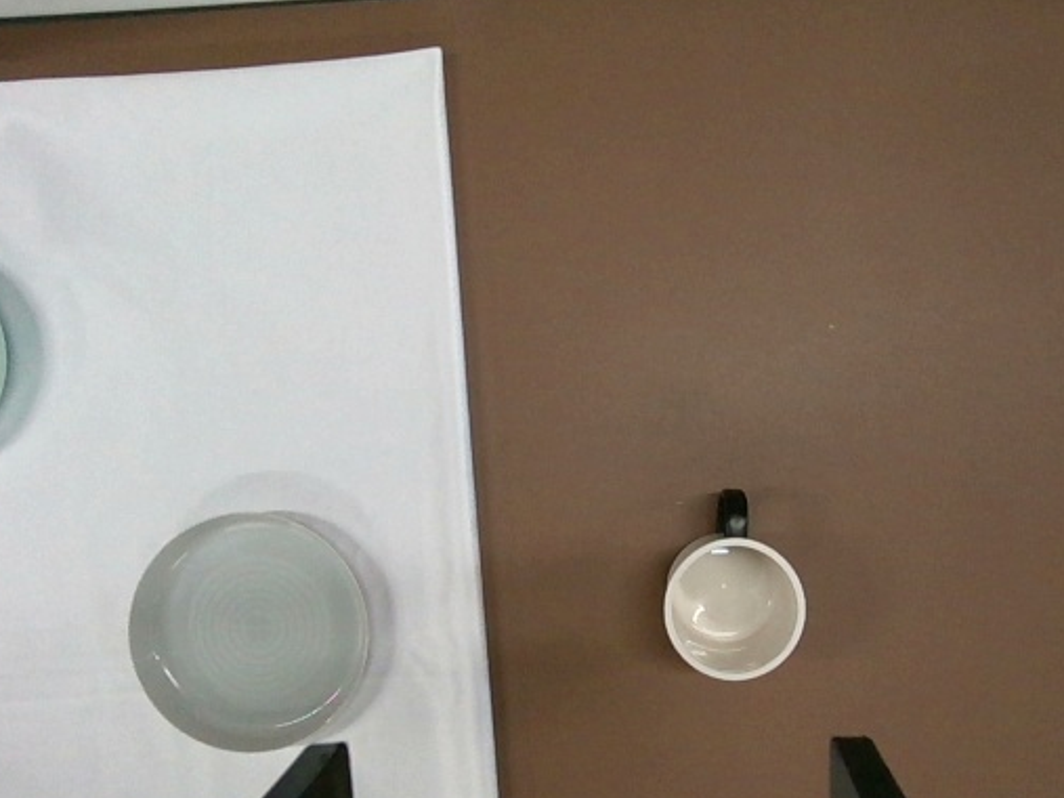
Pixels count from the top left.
- In the picture, is moving to the white mug from the centre a move towards or away from the left edge?
A. away from B. towards
- A. away from
- Suppose a robot drags the white mug a little to the left. Relative to the image, is that toward the centre or away from the centre?
A. toward the centre B. away from the centre
- A. toward the centre
